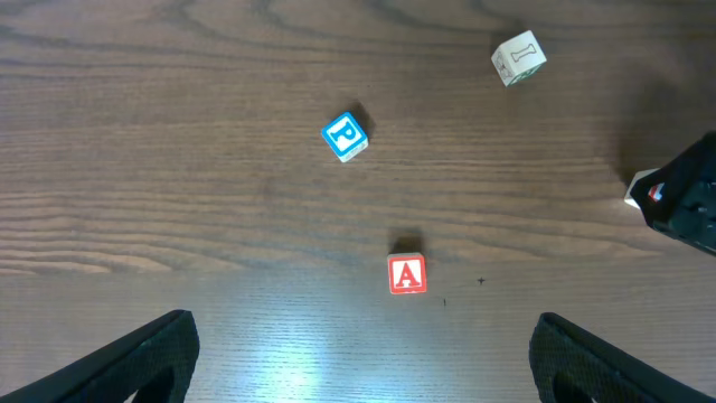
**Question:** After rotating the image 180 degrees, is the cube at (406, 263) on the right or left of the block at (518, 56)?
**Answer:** right

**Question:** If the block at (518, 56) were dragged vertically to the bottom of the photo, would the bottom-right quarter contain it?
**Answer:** yes

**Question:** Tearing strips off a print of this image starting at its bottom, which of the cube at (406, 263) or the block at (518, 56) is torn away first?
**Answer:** the cube

